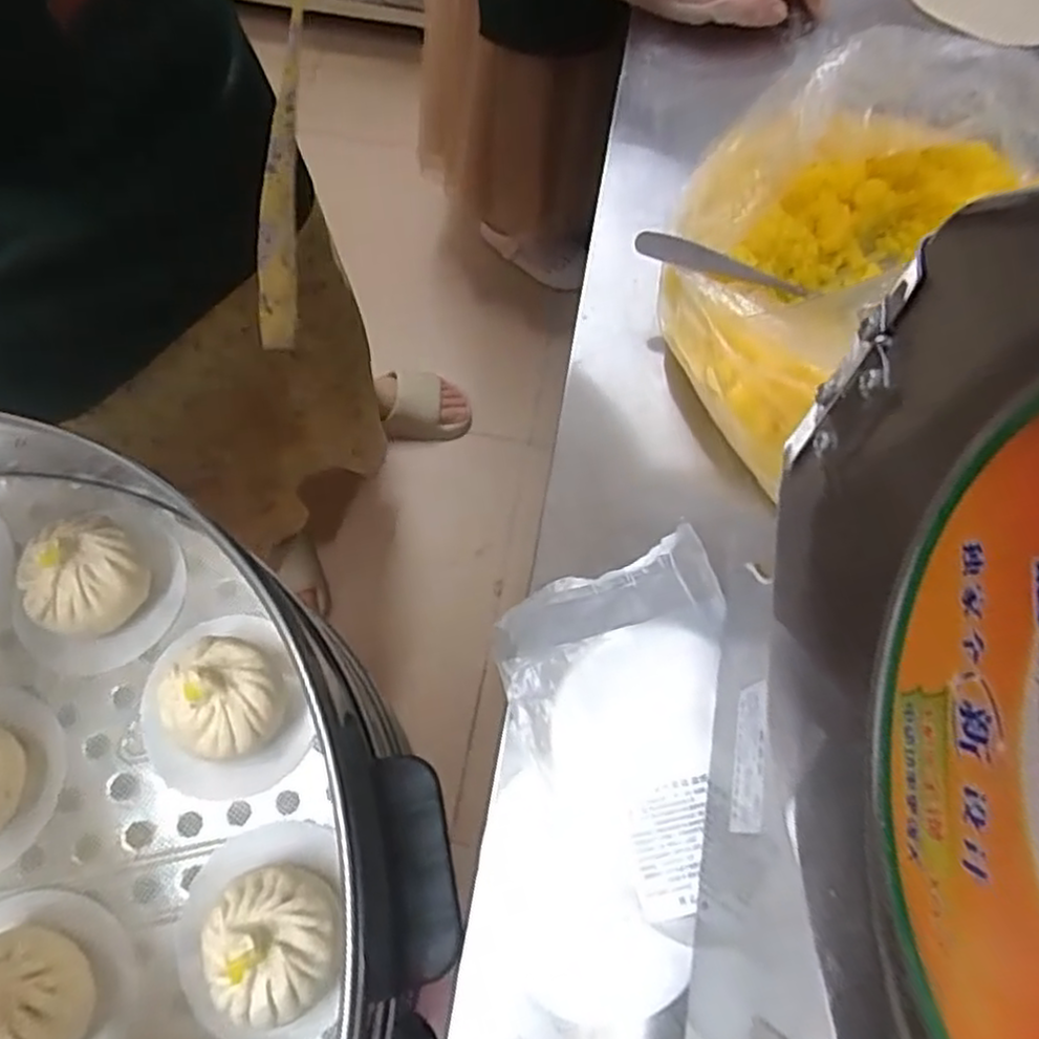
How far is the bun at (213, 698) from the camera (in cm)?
39.5
